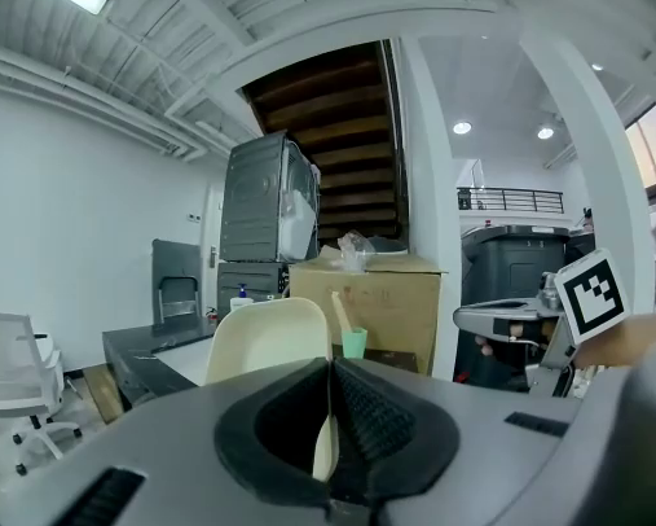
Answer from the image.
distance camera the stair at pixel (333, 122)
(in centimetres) 161.7 cm
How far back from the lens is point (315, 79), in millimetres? 1252 mm
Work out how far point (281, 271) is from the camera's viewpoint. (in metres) 1.071 m
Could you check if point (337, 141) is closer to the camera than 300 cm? Yes
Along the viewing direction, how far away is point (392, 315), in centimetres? 58.8 cm
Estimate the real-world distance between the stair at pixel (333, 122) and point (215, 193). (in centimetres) 202.8 cm
